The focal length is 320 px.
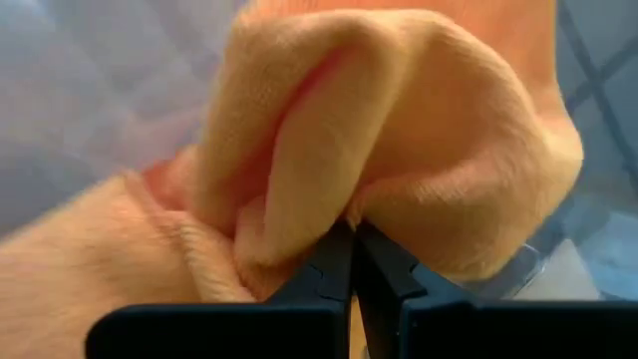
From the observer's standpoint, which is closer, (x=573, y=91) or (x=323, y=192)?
(x=323, y=192)

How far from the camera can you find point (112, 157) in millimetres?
192

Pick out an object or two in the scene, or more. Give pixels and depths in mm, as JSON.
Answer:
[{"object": "orange towel", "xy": [400, 130], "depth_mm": 103}]

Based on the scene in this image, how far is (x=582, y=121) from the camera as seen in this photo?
300mm

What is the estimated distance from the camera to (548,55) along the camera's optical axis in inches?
4.89

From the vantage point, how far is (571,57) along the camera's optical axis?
291 mm

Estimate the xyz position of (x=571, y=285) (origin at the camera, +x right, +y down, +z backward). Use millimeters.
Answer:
(233, 99, -304)

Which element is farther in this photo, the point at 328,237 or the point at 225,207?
the point at 225,207

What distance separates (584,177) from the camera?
30.5cm

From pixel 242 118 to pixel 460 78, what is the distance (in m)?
0.065

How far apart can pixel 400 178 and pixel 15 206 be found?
0.213 m

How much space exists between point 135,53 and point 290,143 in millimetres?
160

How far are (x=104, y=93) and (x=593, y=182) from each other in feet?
1.344

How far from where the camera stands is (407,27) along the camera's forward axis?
0.087m

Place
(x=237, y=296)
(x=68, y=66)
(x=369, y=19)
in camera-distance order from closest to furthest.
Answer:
(x=369, y=19) < (x=237, y=296) < (x=68, y=66)

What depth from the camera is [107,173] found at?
192mm

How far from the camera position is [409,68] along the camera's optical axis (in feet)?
0.302

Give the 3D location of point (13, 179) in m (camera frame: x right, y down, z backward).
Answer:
(-0.174, 0.000, -0.179)
